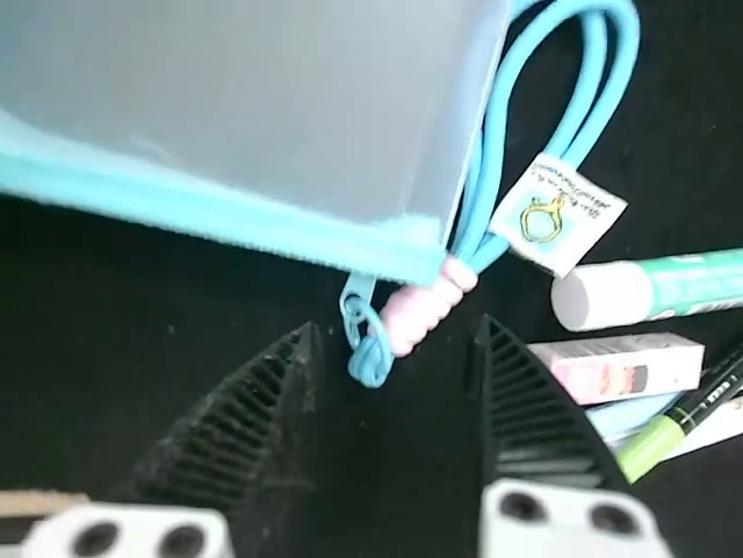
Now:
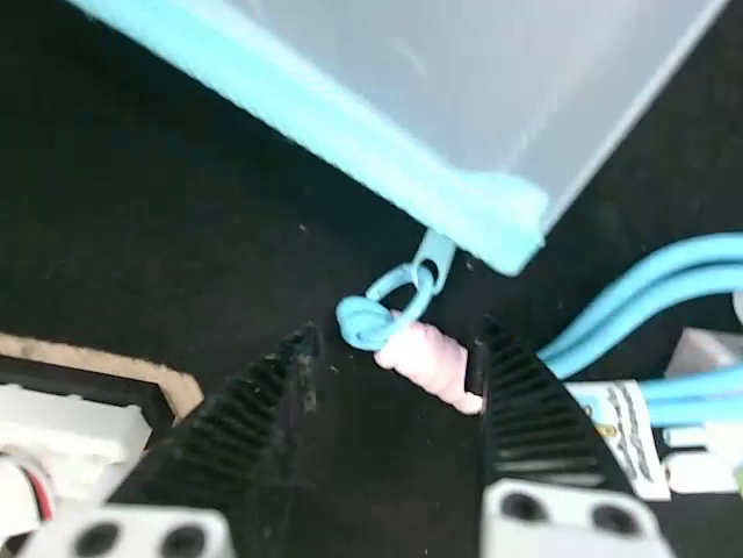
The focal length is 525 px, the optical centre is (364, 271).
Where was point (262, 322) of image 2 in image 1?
[151, 420]
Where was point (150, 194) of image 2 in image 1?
[20, 320]
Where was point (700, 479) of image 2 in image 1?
hidden
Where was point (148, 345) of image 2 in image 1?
[39, 469]
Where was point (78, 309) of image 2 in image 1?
out of view
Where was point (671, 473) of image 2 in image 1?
hidden
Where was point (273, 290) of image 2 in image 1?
[156, 385]
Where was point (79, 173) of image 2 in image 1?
out of view
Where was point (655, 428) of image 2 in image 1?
hidden
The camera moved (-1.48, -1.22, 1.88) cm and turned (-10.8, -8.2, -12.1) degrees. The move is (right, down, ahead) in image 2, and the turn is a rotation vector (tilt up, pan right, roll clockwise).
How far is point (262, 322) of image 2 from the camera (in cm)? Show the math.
In image 1: (151, 420)
Lens distortion: small
Corrected for the turn = (151, 420) rotated by (10.8, 8.2, 12.1) degrees = (224, 277)
Shift in y = 277 - 322 = -45 px
Pixels from centre = 277 - 271 = 6 px
Depth = (focal length * move down - pixels from centre * move ahead) / shift = (525 * (-1.22) - 6 * 1.88) / (-45) = (-640.5 - 11.28) / (-45) = -651.78 / (-45) = 14.5 cm
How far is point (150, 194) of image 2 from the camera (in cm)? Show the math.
In image 1: (20, 320)
Lens distortion: small
Corrected for the turn = (20, 320) rotated by (10.8, 8.2, 12.1) degrees = (123, 160)
Shift in y = 160 - 194 = -34 px
Pixels from centre = 160 - 271 = -111 px
Depth = (focal length * move down - pixels from centre * move ahead) / shift = (525 * (-1.22) - (-111) * 1.88) / (-34) = (-640.5 - (-208.68)) / (-34) = -431.82 / (-34) = 12.7 cm
